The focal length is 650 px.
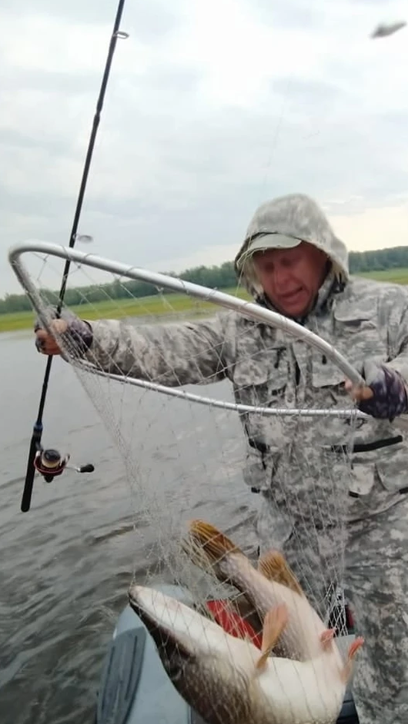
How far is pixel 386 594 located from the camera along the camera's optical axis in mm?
2661

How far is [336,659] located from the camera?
230cm

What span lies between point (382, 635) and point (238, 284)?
165 cm

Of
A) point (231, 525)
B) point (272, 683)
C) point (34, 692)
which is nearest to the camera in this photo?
point (272, 683)

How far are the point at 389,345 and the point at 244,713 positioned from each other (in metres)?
1.51

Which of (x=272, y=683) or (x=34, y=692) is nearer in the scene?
(x=272, y=683)

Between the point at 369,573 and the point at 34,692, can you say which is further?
the point at 34,692

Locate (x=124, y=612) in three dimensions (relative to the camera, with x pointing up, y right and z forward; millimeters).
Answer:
(-1881, -599, 4740)

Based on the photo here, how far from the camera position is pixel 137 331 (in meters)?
2.88

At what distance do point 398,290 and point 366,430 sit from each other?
1.98 feet

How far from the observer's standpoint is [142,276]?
2.03 m

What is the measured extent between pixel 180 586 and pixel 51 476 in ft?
5.70

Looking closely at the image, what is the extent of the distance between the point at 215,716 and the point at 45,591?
216 inches

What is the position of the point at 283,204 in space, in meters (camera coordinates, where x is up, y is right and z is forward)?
(0.63, 0.32, 2.65)

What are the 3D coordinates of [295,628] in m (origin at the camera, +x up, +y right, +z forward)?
(-1.00, 0.34, 2.35)

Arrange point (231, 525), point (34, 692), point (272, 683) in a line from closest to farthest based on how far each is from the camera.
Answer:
point (272, 683)
point (34, 692)
point (231, 525)

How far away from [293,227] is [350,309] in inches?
16.6

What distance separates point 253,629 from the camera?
247cm

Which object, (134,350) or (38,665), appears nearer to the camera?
(134,350)

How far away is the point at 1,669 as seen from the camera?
5920 millimetres

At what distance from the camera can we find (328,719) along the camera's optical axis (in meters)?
2.19

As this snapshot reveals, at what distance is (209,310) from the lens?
286 centimetres

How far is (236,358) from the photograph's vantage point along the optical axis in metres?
2.98
